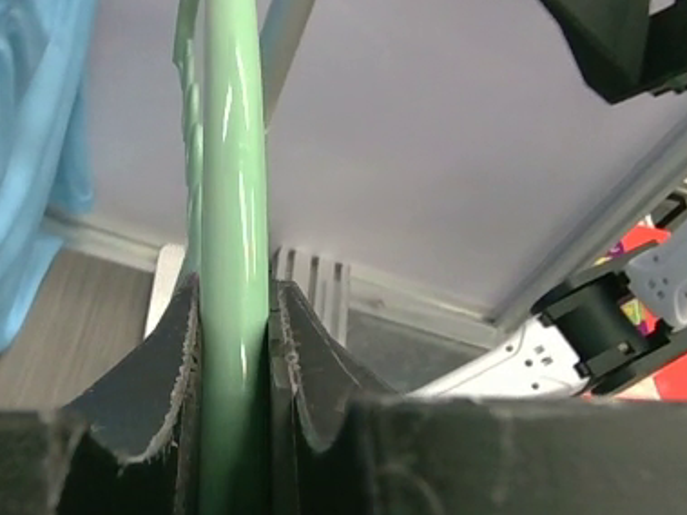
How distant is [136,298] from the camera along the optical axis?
736mm

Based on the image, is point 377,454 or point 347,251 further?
point 347,251

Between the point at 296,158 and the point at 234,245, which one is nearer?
the point at 234,245

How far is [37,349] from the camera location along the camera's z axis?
0.66m

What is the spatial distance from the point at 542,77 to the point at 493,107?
5.2 centimetres

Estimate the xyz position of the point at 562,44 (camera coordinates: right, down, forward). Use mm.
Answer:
(187, -183, 622)

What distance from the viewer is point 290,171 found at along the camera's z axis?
0.76 m

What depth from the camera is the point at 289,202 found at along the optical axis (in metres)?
0.80

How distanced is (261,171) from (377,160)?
0.62 m

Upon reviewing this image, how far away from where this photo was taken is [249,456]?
0.11 m

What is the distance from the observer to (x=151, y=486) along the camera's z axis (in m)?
0.05

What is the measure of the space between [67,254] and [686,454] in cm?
76.3

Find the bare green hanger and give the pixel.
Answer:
(227,127)

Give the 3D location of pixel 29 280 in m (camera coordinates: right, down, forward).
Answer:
(-0.314, 0.024, 0.686)

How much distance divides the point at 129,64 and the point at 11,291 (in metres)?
0.24

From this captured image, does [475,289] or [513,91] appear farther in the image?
[475,289]

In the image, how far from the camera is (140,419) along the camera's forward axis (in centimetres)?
7.6

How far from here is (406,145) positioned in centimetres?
72.2
